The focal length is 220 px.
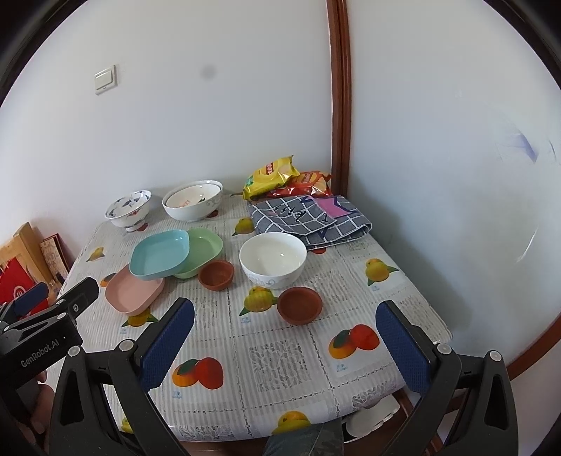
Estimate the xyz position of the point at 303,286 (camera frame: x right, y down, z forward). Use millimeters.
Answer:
(35, 87, 398)

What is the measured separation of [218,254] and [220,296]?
9.4 centimetres

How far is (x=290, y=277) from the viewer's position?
0.359 m

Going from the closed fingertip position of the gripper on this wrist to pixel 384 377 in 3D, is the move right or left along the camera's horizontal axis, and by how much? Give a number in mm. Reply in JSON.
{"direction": "right", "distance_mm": 144}

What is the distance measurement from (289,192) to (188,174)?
0.359 m

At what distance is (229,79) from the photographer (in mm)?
533

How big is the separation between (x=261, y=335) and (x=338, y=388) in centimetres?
14.5

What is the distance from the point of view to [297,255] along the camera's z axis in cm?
40.7

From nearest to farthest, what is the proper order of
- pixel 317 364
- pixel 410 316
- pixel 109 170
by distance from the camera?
pixel 317 364 → pixel 410 316 → pixel 109 170

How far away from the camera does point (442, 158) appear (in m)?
0.362

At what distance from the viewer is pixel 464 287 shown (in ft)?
1.166

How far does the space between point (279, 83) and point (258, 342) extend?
0.733 meters

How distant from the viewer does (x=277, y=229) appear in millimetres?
451

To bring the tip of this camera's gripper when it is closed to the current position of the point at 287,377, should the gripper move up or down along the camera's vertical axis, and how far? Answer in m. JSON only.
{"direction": "down", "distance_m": 0.159}

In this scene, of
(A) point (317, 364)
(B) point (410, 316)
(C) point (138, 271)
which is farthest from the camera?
(C) point (138, 271)

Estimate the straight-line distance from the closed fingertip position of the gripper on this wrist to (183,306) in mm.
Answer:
62

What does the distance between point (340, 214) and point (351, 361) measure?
357 mm

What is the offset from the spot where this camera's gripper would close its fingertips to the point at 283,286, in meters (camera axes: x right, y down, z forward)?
(-0.003, 0.047, 0.247)

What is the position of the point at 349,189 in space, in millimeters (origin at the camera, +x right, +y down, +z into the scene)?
(251, -193, 799)

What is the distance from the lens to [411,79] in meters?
0.353

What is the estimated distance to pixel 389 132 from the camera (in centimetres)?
50.6

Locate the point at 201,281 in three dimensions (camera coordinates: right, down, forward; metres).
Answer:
(-0.154, 0.078, 0.373)

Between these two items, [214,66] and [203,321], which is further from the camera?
[214,66]

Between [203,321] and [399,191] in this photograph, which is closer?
[203,321]

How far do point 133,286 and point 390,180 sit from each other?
719 millimetres

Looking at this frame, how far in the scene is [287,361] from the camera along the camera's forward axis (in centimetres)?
28.2

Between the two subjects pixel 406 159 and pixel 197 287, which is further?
pixel 406 159
